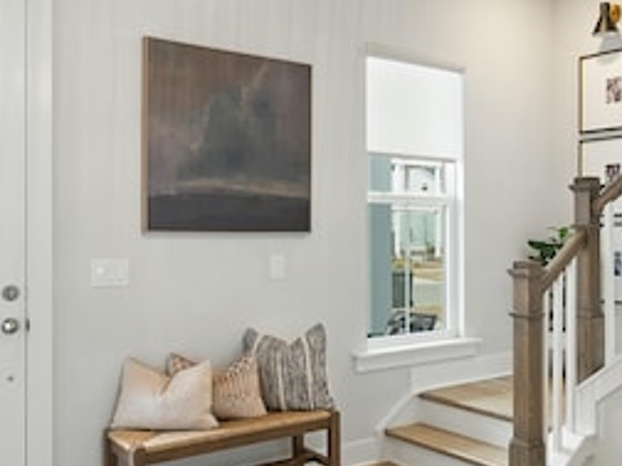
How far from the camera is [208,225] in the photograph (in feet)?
12.0

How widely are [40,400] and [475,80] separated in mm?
3073

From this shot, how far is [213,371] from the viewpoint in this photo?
3624mm

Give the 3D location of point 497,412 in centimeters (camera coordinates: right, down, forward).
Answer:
(98, 94, 388)

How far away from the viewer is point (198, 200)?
3.62 meters

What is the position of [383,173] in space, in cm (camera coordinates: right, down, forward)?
(44, -35, 446)

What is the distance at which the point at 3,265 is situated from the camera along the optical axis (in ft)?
10.3

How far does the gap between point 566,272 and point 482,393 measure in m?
1.25

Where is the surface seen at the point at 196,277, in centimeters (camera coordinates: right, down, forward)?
(-53, 21, 365)

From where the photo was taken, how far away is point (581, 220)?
11.1 feet

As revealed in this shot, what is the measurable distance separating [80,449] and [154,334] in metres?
0.57

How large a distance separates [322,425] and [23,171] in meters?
1.72

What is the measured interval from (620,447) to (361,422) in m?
1.44

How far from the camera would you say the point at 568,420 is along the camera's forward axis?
3386 millimetres

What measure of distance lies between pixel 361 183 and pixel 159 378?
154cm

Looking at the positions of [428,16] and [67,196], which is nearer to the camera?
[67,196]

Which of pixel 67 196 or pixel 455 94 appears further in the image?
pixel 455 94

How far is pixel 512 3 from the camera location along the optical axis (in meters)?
4.83

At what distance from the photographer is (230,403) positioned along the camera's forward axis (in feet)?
11.4

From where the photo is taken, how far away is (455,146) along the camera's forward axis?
4.66 metres

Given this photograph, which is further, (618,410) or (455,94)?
(455,94)
